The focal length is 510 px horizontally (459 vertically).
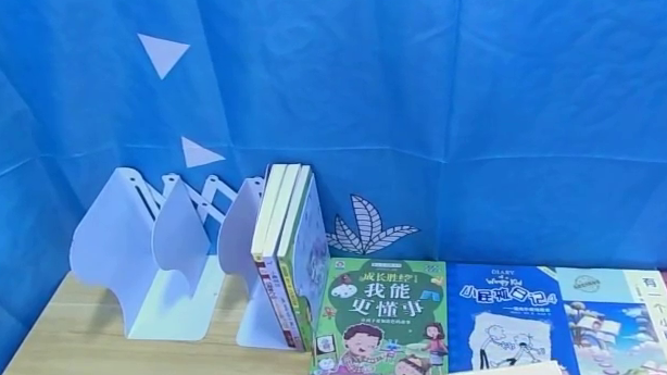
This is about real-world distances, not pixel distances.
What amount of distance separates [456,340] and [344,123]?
12.48 inches

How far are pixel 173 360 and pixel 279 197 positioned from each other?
0.912ft

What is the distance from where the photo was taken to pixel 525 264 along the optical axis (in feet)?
2.24

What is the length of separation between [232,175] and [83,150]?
0.17 meters

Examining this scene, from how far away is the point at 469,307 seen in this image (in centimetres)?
64.3

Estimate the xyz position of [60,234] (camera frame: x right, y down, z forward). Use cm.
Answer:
(-36.6, 6.9, 71.1)

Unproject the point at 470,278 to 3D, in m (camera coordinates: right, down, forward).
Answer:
(0.183, 0.135, 0.678)

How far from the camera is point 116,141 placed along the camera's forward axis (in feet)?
2.05

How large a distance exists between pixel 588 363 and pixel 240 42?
0.54 m

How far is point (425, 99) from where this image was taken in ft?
1.65

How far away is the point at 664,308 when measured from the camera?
2.010 ft

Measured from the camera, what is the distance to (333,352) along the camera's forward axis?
2.036 feet

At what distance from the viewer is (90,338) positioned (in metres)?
0.68

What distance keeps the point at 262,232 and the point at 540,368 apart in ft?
0.96

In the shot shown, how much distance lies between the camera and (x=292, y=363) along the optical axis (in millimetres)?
637

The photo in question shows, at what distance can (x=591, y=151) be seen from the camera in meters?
0.53

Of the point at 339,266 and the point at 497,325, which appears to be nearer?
the point at 497,325

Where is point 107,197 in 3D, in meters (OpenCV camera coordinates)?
(-0.266, 0.012, 0.621)

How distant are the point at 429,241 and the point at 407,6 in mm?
361
